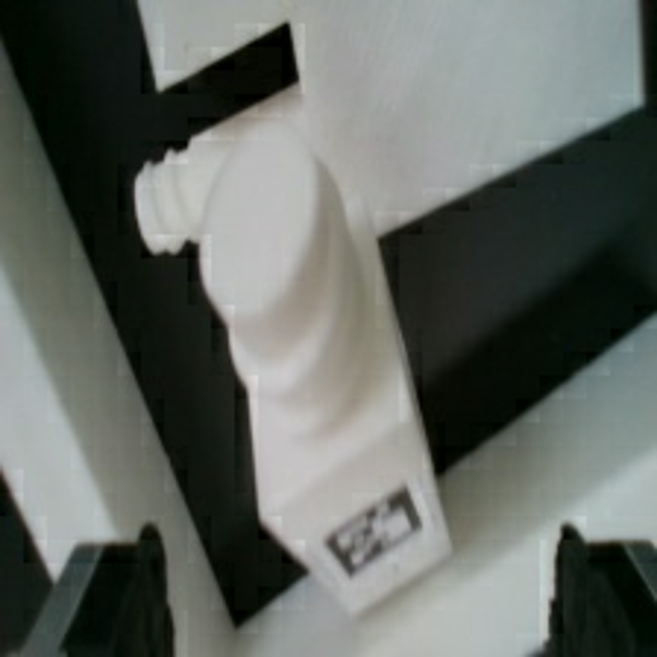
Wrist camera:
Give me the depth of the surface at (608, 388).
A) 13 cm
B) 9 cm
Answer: A) 13 cm
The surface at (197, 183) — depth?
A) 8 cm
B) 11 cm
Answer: B) 11 cm
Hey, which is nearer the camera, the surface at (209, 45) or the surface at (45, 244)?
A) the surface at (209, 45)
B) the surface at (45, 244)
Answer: A) the surface at (209, 45)
